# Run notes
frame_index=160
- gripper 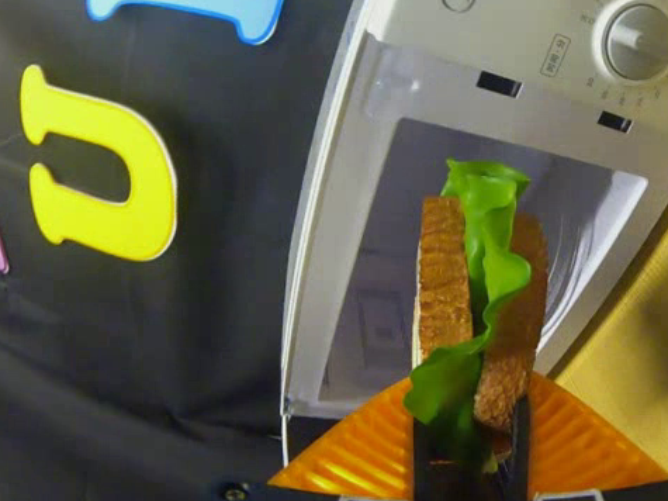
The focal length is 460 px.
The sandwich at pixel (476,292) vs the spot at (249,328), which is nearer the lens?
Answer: the sandwich at pixel (476,292)
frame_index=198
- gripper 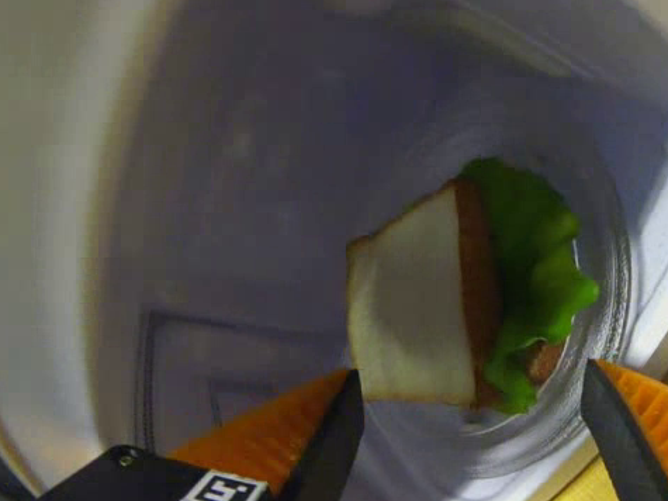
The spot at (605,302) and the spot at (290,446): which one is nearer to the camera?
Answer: the spot at (290,446)
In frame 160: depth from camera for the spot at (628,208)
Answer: 26.0 cm
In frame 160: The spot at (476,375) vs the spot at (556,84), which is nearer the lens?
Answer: the spot at (476,375)
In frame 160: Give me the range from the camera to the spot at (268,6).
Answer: 47.7 cm
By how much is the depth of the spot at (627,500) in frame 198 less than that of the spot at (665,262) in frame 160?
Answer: 19.4 cm
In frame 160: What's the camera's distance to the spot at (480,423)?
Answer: 11.0 cm
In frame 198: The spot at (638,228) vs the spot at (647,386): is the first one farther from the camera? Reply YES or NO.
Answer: YES
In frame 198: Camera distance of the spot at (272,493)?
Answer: 9.1 cm
